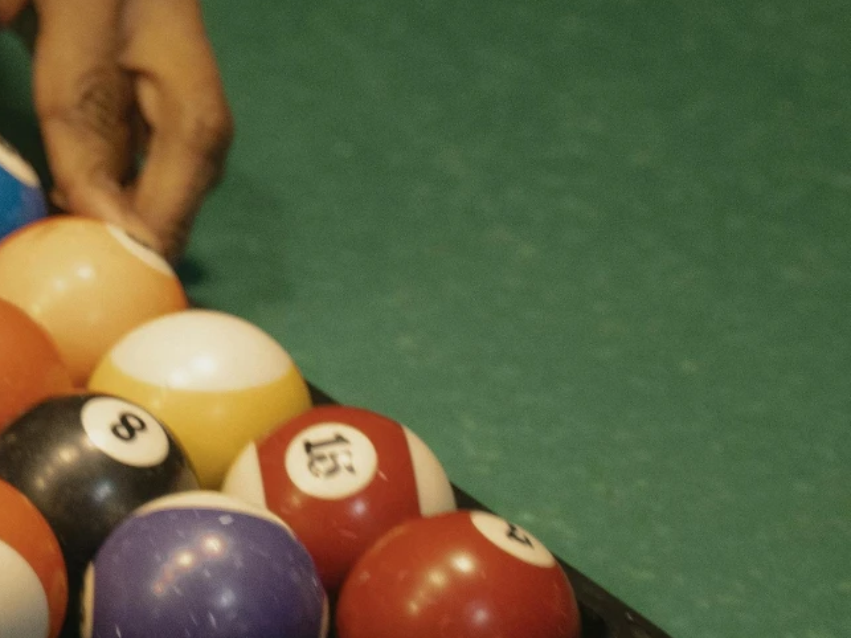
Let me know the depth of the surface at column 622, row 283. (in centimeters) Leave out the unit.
152
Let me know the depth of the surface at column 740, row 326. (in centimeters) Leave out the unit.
150
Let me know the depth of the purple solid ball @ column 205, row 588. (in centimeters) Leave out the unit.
130
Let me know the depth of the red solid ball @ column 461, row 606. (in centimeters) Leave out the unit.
129
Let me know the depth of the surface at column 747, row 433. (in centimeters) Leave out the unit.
144
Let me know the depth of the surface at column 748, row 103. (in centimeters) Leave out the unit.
164
